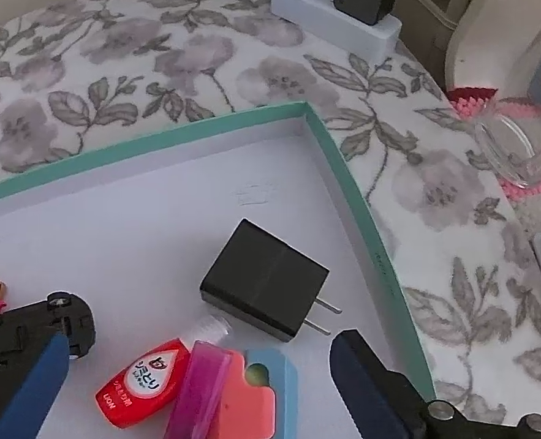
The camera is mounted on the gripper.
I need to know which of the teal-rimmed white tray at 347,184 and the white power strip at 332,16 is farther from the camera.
white power strip

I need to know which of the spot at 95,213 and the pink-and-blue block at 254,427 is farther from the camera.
spot at 95,213

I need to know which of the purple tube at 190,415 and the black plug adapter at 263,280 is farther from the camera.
black plug adapter

